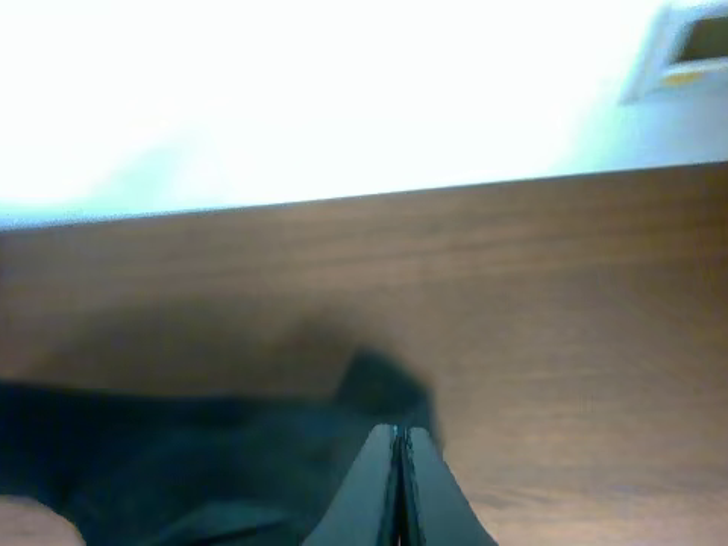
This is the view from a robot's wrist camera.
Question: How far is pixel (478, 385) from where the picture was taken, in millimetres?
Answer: 564 mm.

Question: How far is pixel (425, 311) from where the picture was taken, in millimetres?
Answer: 618 mm.

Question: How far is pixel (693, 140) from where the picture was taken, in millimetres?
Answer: 618 mm.

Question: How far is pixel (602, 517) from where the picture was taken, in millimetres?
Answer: 481 mm.

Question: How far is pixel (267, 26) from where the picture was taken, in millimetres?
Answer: 482 mm.

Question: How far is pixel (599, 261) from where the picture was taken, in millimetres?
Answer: 615 mm.

